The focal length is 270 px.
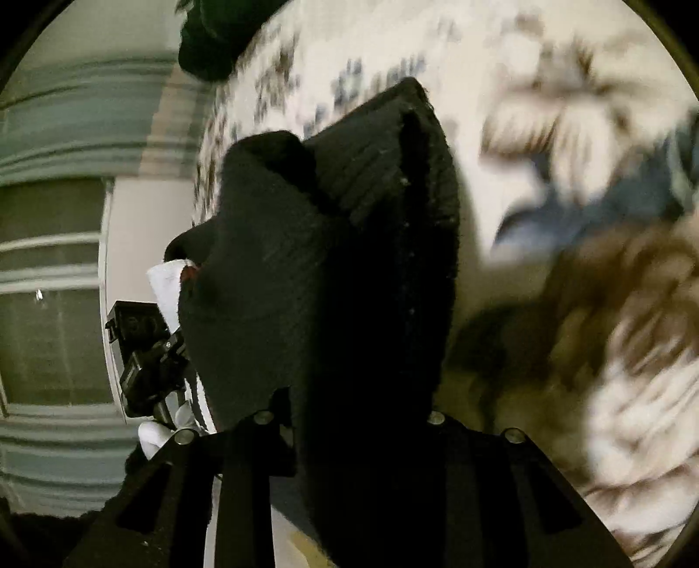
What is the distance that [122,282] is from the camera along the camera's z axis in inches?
38.45

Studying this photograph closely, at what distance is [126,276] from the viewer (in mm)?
987

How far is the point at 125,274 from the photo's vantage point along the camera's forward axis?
983 millimetres

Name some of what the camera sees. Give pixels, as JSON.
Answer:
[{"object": "blue cloth", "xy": [612, 196]}, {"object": "socks", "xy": [323, 261]}]

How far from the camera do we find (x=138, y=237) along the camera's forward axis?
1.014 m

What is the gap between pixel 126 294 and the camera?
3.247ft
